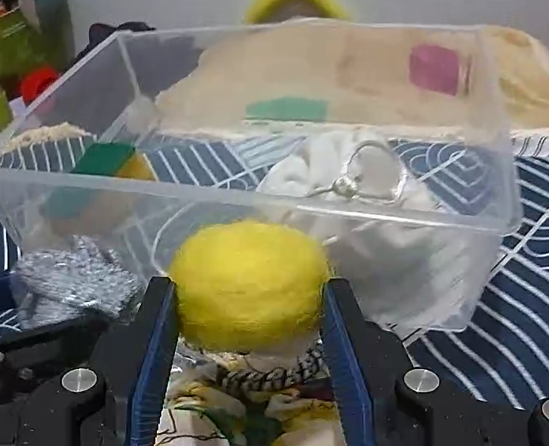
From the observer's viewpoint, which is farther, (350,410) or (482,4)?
(482,4)

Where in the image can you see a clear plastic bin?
(409, 208)

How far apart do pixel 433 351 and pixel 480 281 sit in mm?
41

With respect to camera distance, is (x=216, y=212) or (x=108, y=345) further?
(x=216, y=212)

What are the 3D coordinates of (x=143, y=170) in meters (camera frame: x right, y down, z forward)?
(-0.079, -0.032, 0.274)

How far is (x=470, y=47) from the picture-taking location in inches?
9.49

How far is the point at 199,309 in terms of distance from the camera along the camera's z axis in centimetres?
11.2

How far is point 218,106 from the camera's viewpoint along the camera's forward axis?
326mm

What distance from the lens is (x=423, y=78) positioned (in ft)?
0.875

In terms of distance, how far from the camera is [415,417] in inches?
2.89

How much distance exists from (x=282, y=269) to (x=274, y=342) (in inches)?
0.72

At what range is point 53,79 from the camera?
3.534 ft

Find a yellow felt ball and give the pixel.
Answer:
[251, 284]

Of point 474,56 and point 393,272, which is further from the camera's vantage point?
point 474,56

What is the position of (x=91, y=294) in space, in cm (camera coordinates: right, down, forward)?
(-7.2, 3.0, 17.4)

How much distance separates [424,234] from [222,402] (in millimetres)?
90

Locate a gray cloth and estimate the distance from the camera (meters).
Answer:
(78, 276), 0.182 meters

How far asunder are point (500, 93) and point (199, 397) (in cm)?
17.5

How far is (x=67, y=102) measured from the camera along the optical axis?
27.0cm

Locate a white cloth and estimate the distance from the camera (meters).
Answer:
(334, 170), 0.199 meters

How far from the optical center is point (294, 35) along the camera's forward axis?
27.3 centimetres
